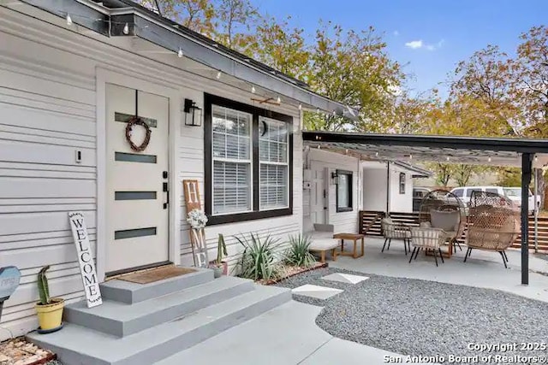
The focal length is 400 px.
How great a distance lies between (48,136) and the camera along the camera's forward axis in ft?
12.1

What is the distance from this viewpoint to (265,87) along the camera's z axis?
530 centimetres

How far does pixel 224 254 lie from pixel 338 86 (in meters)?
12.5

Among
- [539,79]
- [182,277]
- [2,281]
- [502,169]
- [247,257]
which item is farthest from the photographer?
[502,169]

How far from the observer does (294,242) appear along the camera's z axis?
7.09 metres

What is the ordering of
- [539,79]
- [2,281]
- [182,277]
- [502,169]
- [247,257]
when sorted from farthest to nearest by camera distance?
1. [502,169]
2. [539,79]
3. [247,257]
4. [182,277]
5. [2,281]

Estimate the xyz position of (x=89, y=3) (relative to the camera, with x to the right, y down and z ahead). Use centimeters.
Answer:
(-146, -142, 319)

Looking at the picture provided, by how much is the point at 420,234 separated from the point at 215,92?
466 cm

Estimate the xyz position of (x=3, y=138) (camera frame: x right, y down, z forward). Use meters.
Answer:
(-2.26, -0.37, 3.36)

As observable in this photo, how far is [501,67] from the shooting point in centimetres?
1636

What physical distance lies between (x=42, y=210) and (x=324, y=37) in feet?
48.6

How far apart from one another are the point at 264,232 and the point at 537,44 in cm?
1472

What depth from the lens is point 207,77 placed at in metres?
5.57

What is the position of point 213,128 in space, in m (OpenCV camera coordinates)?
(-0.86, -0.77, 5.71)

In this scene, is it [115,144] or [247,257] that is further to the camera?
[247,257]

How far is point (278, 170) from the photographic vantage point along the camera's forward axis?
720cm

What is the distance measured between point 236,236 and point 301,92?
2.40 m

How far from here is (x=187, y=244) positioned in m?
5.25

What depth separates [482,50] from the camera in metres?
17.0

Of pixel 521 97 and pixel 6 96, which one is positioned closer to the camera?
pixel 6 96

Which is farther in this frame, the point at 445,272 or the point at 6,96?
the point at 445,272

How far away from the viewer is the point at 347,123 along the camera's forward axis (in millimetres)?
17625

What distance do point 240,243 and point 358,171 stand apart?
703 cm
